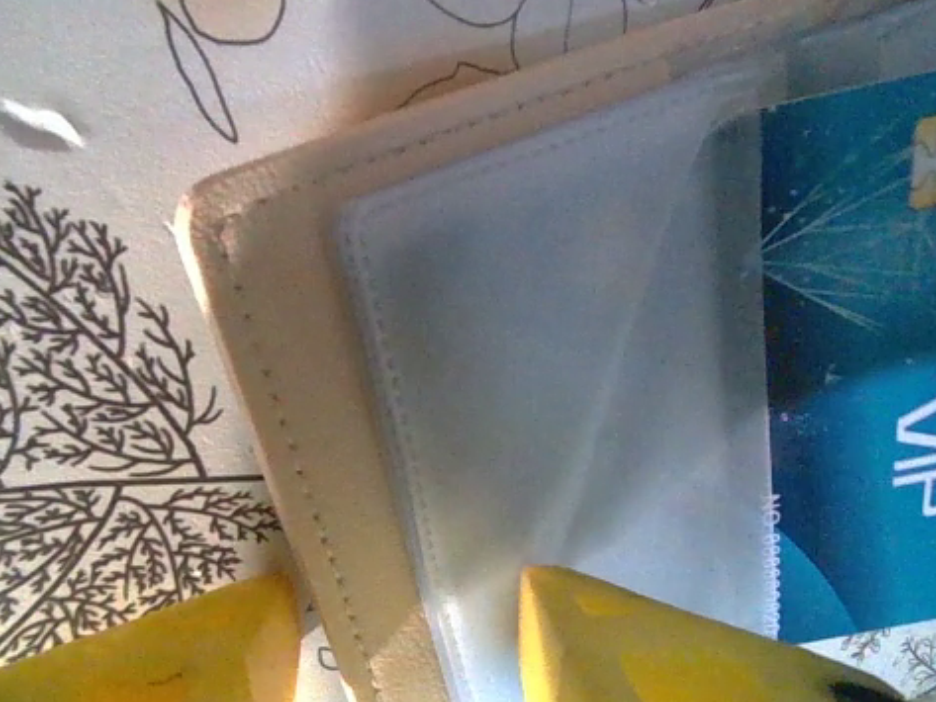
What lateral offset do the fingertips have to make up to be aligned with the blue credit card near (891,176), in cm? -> 5.9 centimetres to the right, more or less.
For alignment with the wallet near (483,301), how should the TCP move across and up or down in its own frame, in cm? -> Move the gripper 0.8 centimetres to the right and 3.7 centimetres up.
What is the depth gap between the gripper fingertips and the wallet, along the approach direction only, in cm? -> 0.9 centimetres or so.
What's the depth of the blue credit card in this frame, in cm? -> Looks like 9.3 centimetres.
